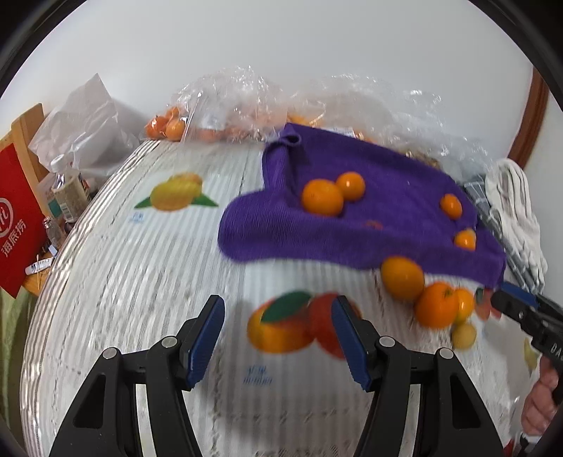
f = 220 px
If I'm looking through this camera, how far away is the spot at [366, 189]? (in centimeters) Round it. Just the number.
25

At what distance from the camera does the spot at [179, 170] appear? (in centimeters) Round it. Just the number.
23

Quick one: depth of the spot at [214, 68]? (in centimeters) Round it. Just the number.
30

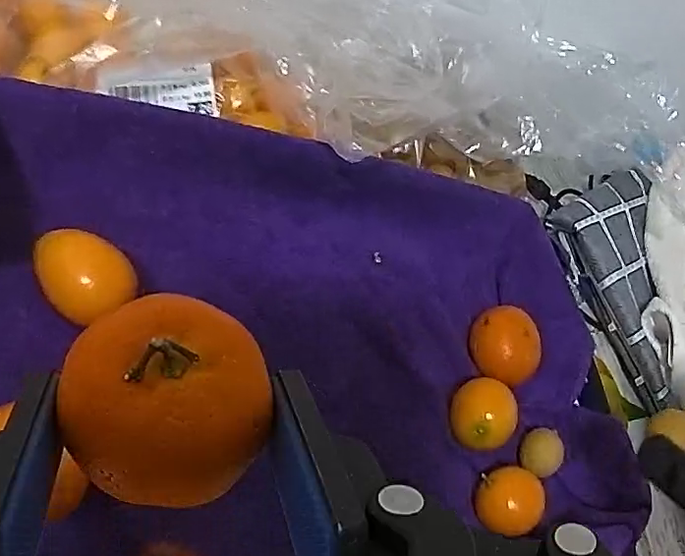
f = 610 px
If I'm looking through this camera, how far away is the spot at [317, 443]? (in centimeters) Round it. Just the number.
10

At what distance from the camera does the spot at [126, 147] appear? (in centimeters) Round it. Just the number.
25

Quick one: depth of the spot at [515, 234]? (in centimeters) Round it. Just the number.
36

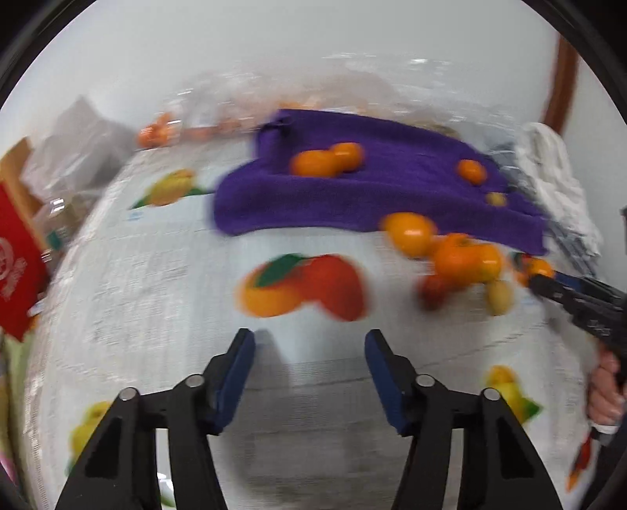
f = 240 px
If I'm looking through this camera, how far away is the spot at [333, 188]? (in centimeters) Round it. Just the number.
16

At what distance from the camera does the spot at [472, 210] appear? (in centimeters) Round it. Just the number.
18

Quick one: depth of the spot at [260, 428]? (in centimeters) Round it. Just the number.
10

